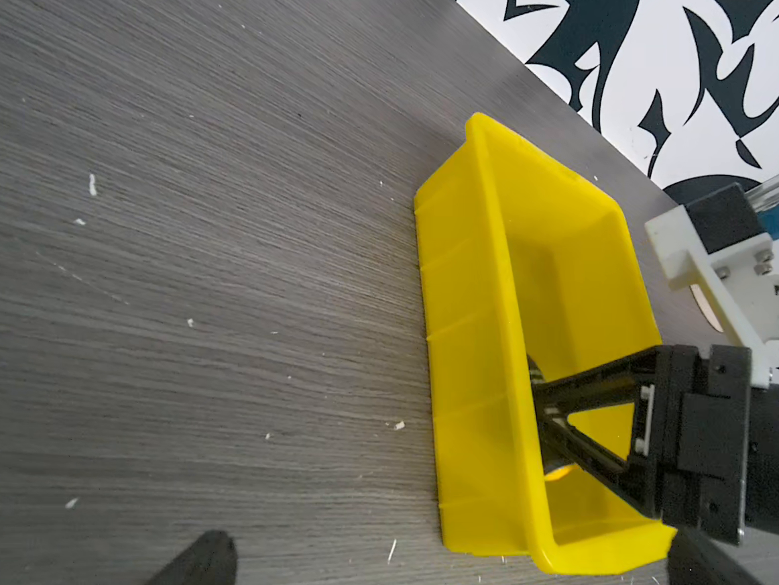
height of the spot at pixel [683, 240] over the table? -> About 0.149 metres.
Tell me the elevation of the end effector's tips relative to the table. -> About 0.123 metres.
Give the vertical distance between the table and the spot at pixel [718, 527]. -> About 0.139 metres.
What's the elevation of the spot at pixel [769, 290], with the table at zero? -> About 0.168 metres.
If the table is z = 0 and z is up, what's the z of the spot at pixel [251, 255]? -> About 0.000 metres.
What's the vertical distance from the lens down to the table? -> About 0.205 metres.
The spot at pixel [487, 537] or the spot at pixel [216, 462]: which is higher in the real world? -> The spot at pixel [487, 537].
